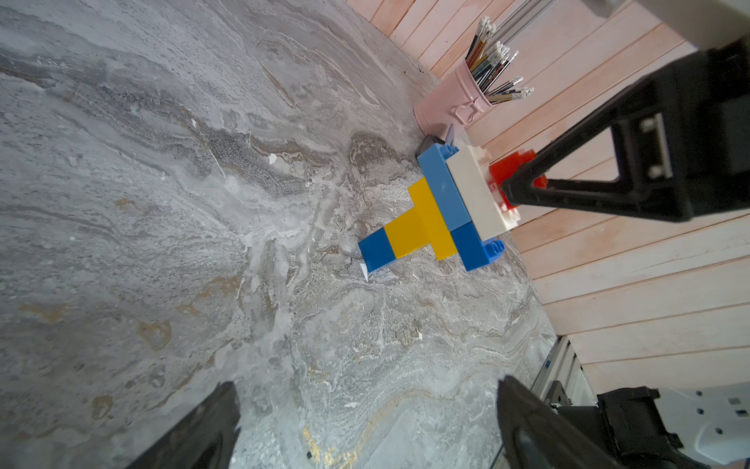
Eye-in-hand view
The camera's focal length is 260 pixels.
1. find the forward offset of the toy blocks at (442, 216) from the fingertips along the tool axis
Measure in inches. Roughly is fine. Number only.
5
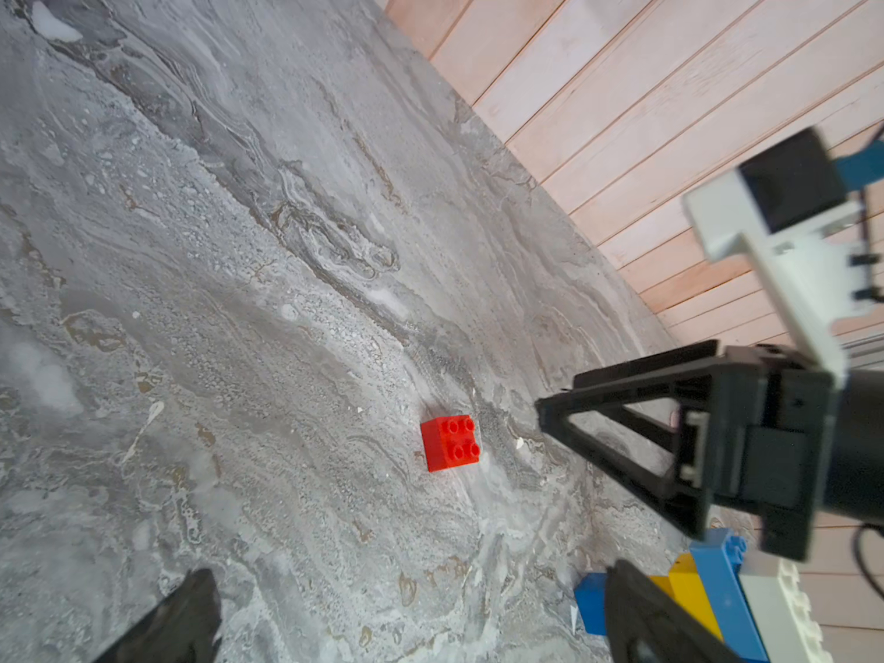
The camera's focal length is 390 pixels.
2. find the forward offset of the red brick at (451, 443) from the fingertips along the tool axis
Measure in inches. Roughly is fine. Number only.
6
